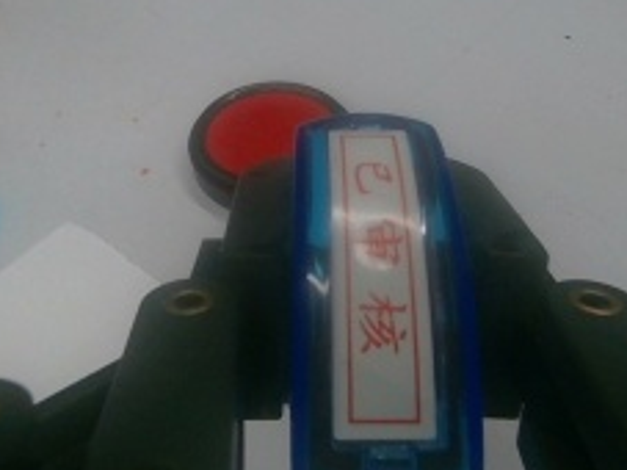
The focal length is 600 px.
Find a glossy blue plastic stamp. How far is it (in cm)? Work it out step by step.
Pixel: (385, 313)
Opposite edges: (296, 302), (473, 302)
Size in the image = 473 - 296 = 177 px
True size ≈ 2.3 cm
Depth = focal length · true size / size in the image = 600 · 2.3 / 177 = 7.8 cm
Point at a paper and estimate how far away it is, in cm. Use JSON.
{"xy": [40, 327], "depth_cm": 20.3}
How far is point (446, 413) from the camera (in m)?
0.072
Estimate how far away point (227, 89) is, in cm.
28.7
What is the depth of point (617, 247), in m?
0.221
